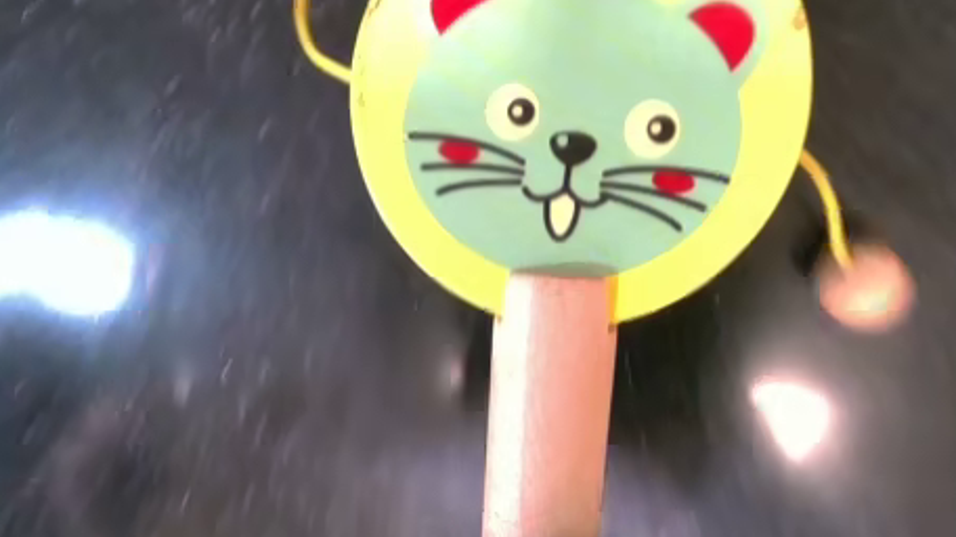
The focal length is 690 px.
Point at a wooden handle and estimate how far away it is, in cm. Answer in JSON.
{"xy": [552, 384], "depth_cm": 7.5}
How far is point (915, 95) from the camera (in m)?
0.096
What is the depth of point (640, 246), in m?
0.072
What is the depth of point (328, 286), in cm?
12.0
